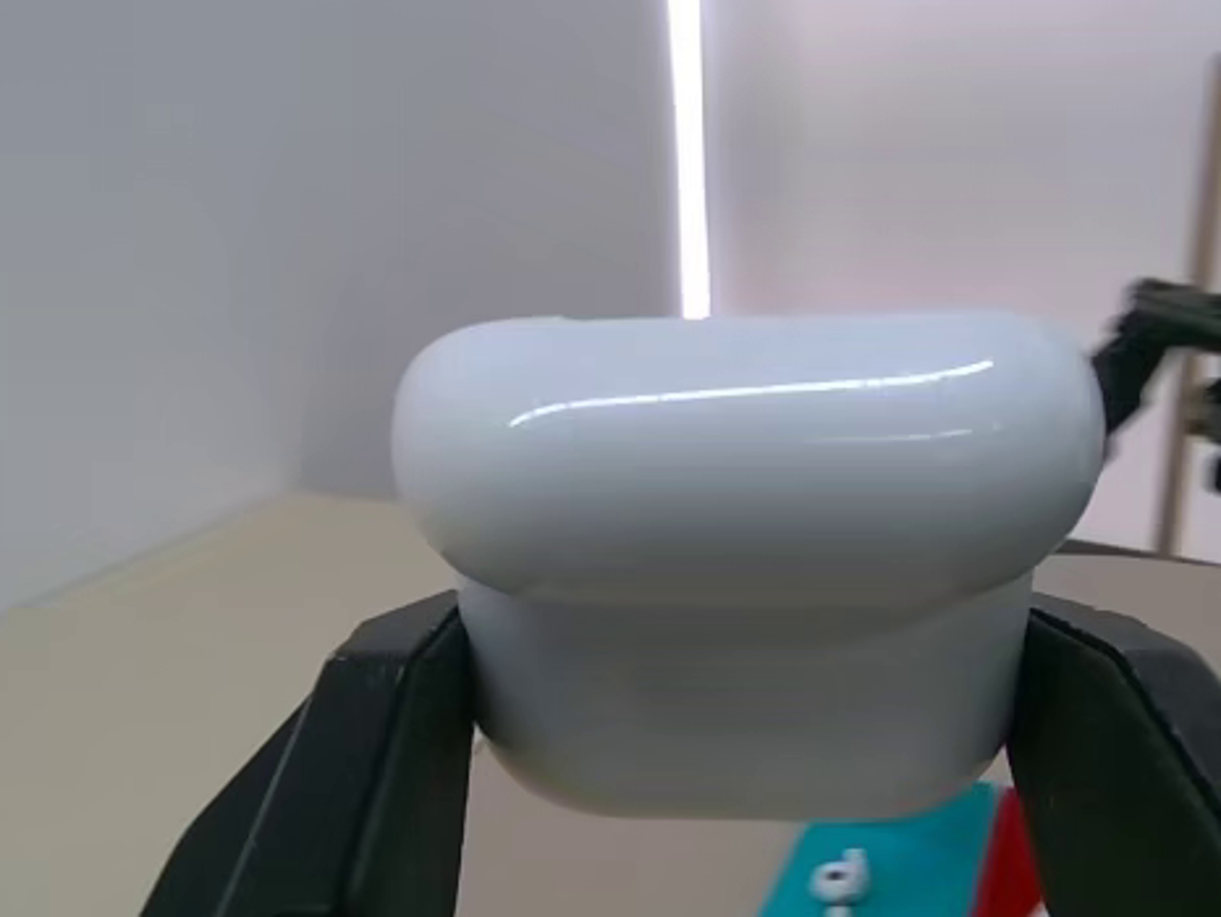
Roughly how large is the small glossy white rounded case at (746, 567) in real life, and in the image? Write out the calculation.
Real size ~ 4.3 cm
Endpoints: (459, 573), (1032, 563)
Size in pixels = sqrt((1032 - 459)**2 + (573 - 563)**2) = 573 px
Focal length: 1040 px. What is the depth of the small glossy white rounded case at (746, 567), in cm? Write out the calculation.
Depth = focal length * real size / size in pixels = 1040 * 4.3 / 573 = 7.8 cm
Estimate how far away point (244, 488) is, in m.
0.854
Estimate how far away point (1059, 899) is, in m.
0.085
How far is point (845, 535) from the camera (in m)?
0.074
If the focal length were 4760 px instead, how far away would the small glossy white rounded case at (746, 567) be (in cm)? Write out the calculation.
Depth = focal length * real size / size in pixels = 4760 * 4.3 / 573 = 35.7 cm
